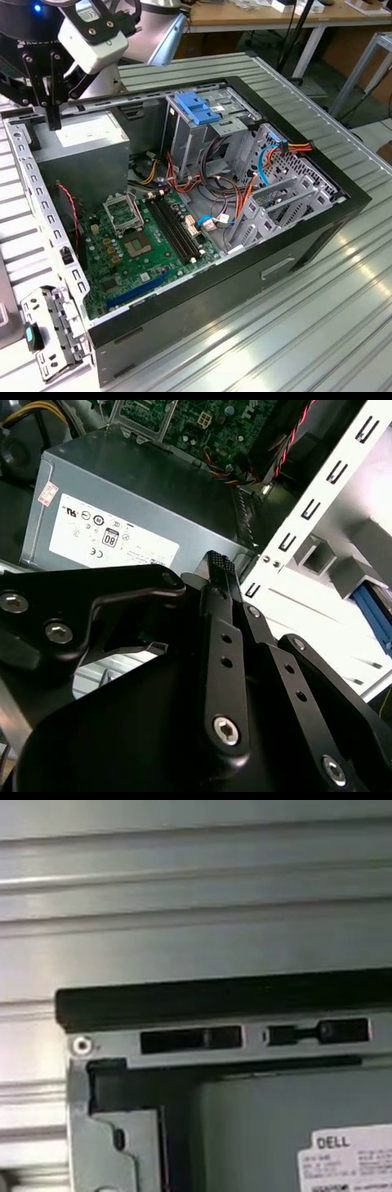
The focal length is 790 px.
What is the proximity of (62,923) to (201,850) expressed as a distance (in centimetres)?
7.6

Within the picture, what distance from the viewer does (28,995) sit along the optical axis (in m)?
0.385

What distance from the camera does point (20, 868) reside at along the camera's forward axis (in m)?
0.397

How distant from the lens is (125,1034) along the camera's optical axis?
0.685 ft

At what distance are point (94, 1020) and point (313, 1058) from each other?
5.9 centimetres

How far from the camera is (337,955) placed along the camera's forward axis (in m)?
0.384

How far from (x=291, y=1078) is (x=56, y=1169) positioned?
0.190m

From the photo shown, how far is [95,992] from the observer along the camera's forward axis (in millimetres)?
208

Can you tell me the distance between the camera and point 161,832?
0.398 metres

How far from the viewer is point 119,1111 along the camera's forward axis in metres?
0.203

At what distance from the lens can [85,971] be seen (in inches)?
15.21

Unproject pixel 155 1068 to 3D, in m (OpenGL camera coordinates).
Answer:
(-0.011, -0.019, -0.207)

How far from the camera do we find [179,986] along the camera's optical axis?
0.690 ft

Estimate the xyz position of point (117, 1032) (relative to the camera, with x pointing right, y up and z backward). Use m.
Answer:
(-0.020, -0.010, -0.209)

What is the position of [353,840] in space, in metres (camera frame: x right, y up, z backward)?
(0.077, 0.075, -0.395)

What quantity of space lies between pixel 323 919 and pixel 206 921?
0.186 feet

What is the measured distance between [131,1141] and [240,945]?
0.200 meters

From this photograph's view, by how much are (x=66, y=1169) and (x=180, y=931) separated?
0.415 feet
